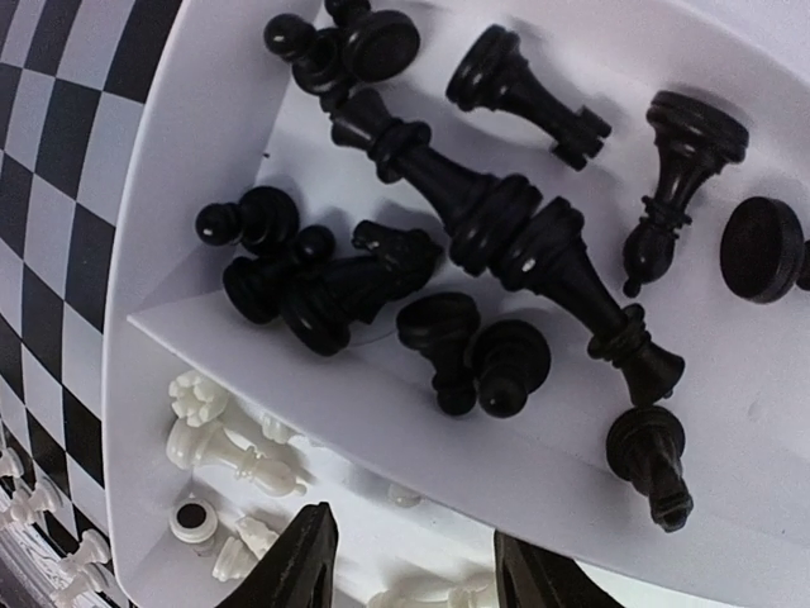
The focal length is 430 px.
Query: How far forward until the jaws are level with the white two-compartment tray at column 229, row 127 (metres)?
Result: 0.022 metres
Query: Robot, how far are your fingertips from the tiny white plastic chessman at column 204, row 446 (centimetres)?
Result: 5.6 centimetres
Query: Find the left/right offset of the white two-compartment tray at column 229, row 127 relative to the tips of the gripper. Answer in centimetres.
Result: Left: 3.6 centimetres
